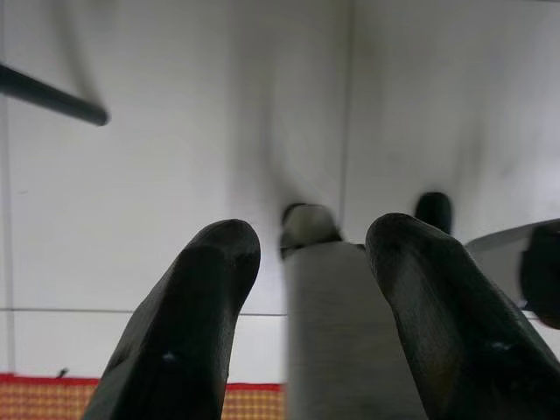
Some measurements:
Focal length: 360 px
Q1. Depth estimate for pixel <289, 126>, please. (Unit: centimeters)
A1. Around 60.5 centimeters.

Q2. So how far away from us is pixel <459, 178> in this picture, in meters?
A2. Around 0.622 meters.

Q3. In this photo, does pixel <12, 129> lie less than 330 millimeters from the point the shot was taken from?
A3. No.

